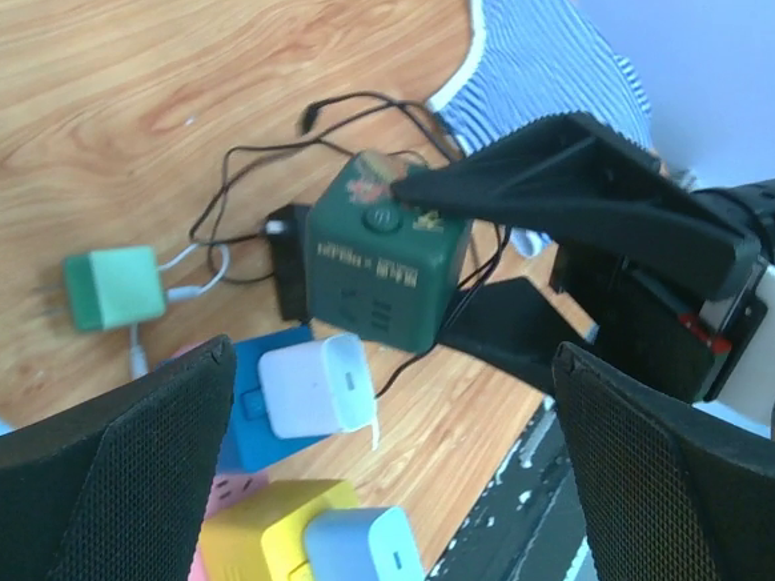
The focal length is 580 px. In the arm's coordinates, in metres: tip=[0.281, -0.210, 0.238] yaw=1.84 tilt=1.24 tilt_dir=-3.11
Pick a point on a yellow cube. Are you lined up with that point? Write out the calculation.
Yellow cube: pixel (251, 541)
Spot straight below the gripper: (164, 392)
Gap right in the image ≈ 0.025 m
Gap up in the image ≈ -0.069 m
Image right, in the arm's axes = (cos(yaw), sin(yaw)) = (cos(1.84), sin(1.84)) = (-0.266, 0.964)
Image up, in the arm's axes = (-sin(yaw), cos(yaw)) = (-0.964, -0.266)
Move = gap right × image right + gap up × image up = 0.025 × (-0.266, 0.964) + (-0.069) × (-0.964, -0.266) = (0.060, 0.042) m
Goal = tip + move = (0.281, -0.210) + (0.060, 0.042) = (0.341, -0.168) m
Length of the move = √(0.060² + 0.042²) = 0.073 m
Lined up (within 0.02 m)? 0.073 ≥ 0.02, so no
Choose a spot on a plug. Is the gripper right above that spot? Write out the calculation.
Plug: pixel (113, 281)
Spot straight below the gripper: (164, 392)
Gap right in the image ≈ -0.040 m
Gap up in the image ≈ 0.053 m
Image right, in the arm's axes = (cos(yaw), sin(yaw)) = (cos(1.84), sin(1.84)) = (-0.266, 0.964)
Image up, in the arm's axes = (-sin(yaw), cos(yaw)) = (-0.964, -0.266)
Move = gap right × image right + gap up × image up = -0.040 × (-0.266, 0.964) + 0.053 × (-0.964, -0.266) = (-0.040, -0.053) m
Goal = tip + move = (0.281, -0.210) + (-0.040, -0.053) = (0.241, -0.263) m
Length of the move = √((-0.040)² + (-0.053)²) = 0.066 m
Lined up (within 0.02 m)? 0.066 ≥ 0.02, so no
